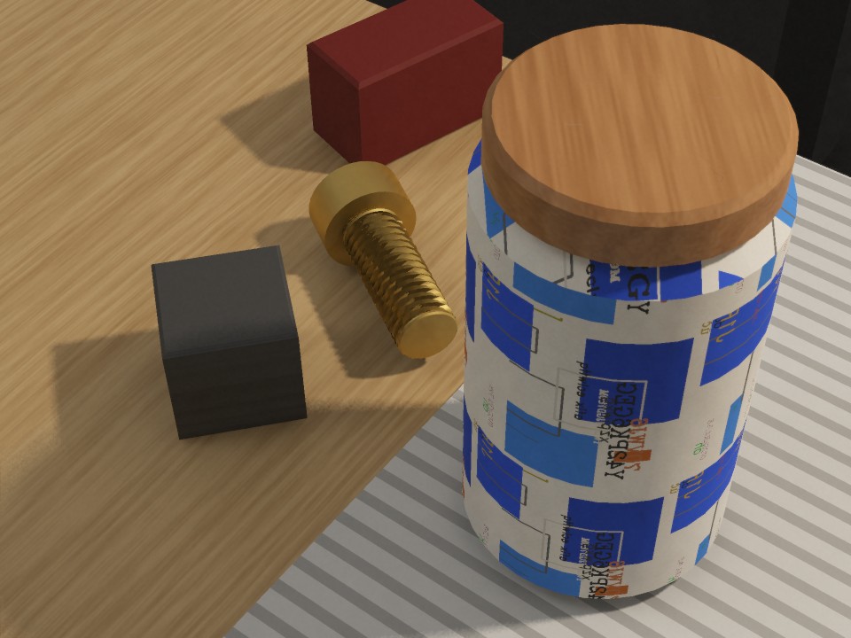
Query: distance camera the cube near (229, 341)
1. 2296 mm 2. 400 mm 3. 717 mm 4. 1283 mm
Result: 2
Query: I need to know: is the block near (403, 77) over 1100 mm from the camera?
1. Yes 2. No
Result: 2
Query: What depth does the camera see the jar near (618, 300) at?
1. 297 mm 2. 191 mm
Result: 1
Query: Now determine: pixel (422, 412) or pixel (644, 137), which is farther from the camera?
1. pixel (644, 137) 2. pixel (422, 412)
Result: 2
Query: Using depth, how far is pixel (178, 319) from the jar near (618, 300)?
1. 154 mm 2. 98 mm
Result: 1
Query: In this picture, how far from the camera is the bolt near (383, 253)?
1. 443 mm 2. 1621 mm 3. 847 mm
Result: 1
Query: please estimate depth for pixel (190, 66)
1. 1429 mm 2. 547 mm 3. 338 mm 4. 884 mm
Result: 2
Query: In three-dimensional space, how far apart are the block near (403, 77) and pixel (846, 304)?
1. 161 mm 2. 111 mm
Result: 1
